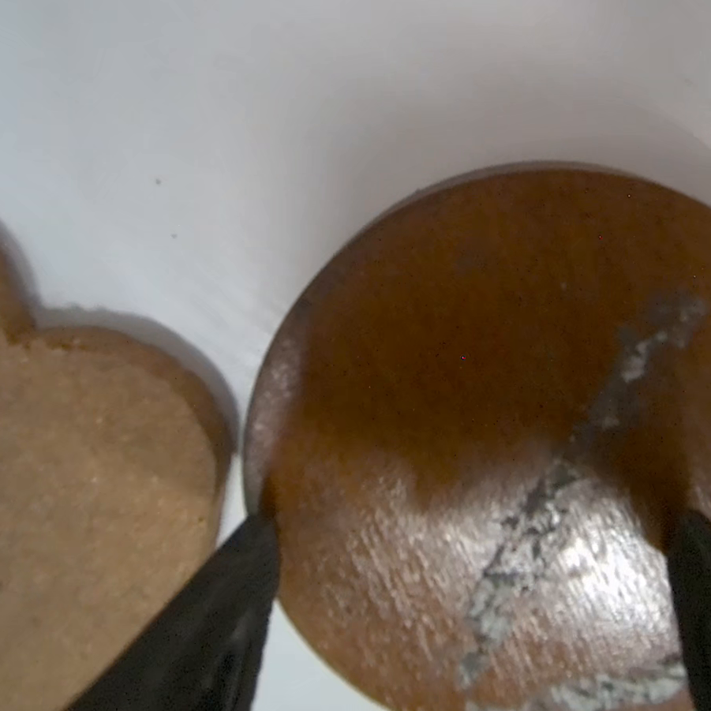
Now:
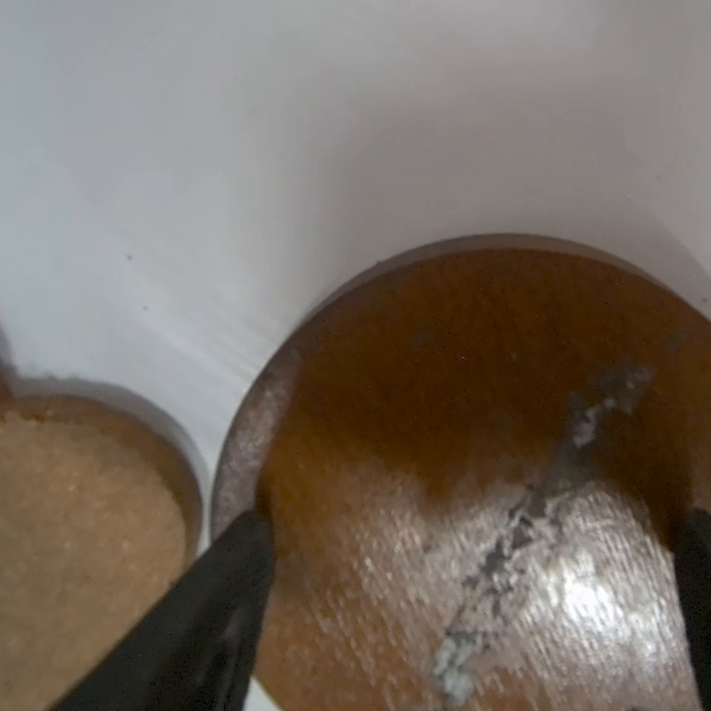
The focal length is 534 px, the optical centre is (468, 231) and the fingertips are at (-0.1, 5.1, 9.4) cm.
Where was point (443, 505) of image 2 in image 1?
[484, 441]
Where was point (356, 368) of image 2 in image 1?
[396, 296]
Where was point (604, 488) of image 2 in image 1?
[651, 425]
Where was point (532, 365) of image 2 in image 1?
[581, 295]
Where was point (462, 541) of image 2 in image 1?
[504, 476]
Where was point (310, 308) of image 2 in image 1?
[348, 237]
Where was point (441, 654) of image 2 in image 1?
[478, 596]
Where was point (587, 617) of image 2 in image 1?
[628, 563]
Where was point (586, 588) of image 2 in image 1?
[629, 532]
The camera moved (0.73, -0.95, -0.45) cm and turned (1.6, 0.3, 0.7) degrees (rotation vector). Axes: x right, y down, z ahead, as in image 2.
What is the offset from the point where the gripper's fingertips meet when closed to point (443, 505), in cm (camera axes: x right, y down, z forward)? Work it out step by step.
Same point in image 1: (484, 441)
Lens distortion: small, but non-square pixels can throw off triangulation
Estimated depth: about 9.7 cm
Right of the camera: about -0.5 cm
Down from the camera: about 4.7 cm
Offset = (right, down, depth) - fingertips = (-0.5, 4.7, 9.7) - (-0.1, 5.1, 9.4) = (-0.4, -0.4, 0.3) cm
Between the fingers? yes
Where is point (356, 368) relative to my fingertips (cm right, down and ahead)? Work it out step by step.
Same point in image 1: (396, 296)
Lens distortion: small, but non-square pixels can throw off triangulation
Estimated depth: about 9.2 cm
Right of the camera: about -1.9 cm
Down from the camera: about 2.2 cm
Offset = (right, down, depth) - fingertips = (-1.9, 2.2, 9.2) - (-0.1, 5.1, 9.4) = (-1.8, -2.9, -0.2) cm
Between the fingers? no
